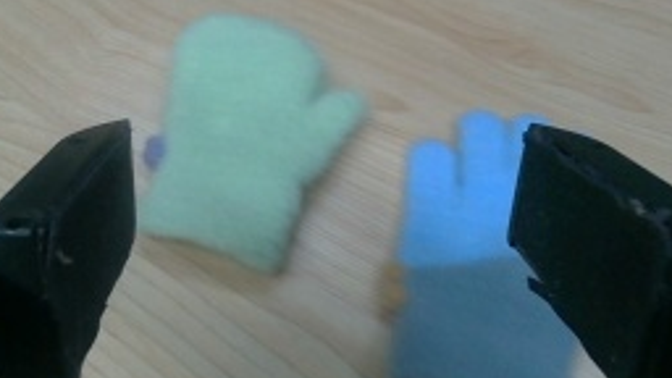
The green mitten @ (258, 127) width?
(a) 21in
(b) 5in
(c) 3in
(d) 11in
Answer: (c)
If I drew a straight line from the blue glove @ (481, 345) to the green mitten @ (258, 127), how long would it be?
(a) 2in
(b) 4in
Answer: (b)
Identify the one closer to the camera: the blue glove @ (481, 345) or the green mitten @ (258, 127).
(a) the green mitten
(b) the blue glove
Answer: (b)
